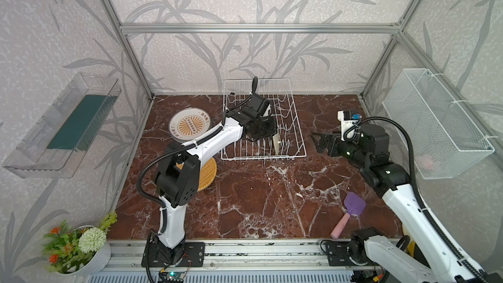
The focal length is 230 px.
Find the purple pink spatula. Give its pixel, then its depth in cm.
(355, 204), 85.6 cm
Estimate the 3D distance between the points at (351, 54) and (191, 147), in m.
0.938
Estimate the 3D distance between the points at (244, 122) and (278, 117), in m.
0.480
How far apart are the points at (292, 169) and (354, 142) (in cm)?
35.9
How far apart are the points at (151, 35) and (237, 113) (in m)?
0.626
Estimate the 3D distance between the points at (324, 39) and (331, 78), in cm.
25.7
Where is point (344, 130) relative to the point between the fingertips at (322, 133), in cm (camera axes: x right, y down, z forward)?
3.1, -1.8, -11.0
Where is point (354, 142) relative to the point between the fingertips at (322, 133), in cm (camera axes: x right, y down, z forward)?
5.6, 1.6, -11.8
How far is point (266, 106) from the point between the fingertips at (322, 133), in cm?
21.7
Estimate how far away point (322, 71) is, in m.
1.180
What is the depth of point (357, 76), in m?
1.207
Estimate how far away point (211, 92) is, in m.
1.273
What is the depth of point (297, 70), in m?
1.174
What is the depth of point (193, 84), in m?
1.242
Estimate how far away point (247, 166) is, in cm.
96.2
